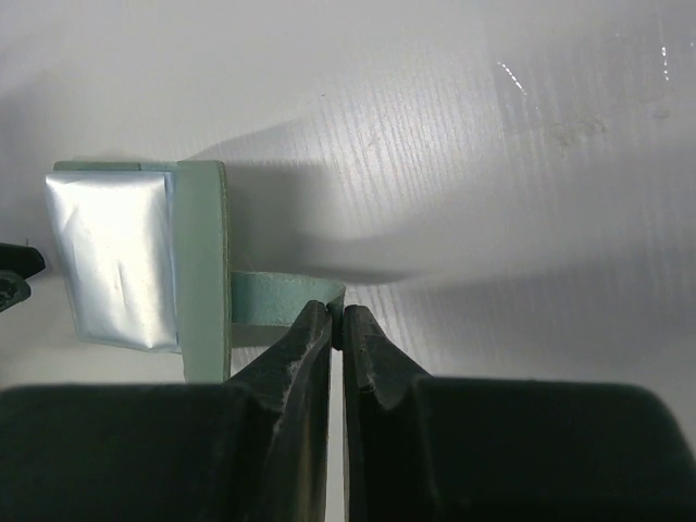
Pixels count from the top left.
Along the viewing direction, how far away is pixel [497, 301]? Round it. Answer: 17 centimetres.
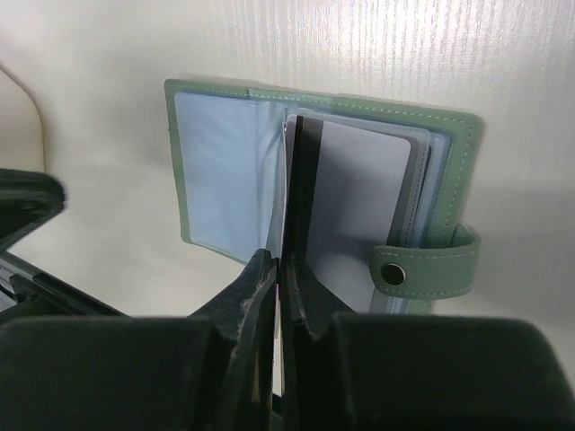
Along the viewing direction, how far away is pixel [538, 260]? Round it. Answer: 13 centimetres.
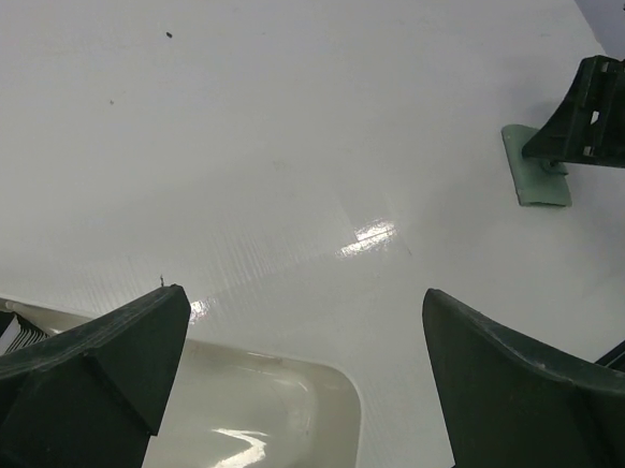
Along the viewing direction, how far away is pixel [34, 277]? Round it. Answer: 30 centimetres.
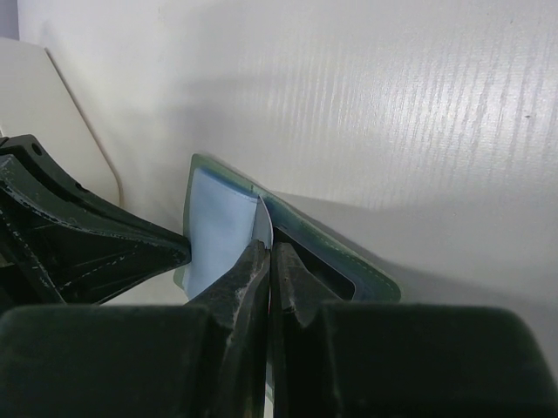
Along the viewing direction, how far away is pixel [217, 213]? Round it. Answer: 21 centimetres.
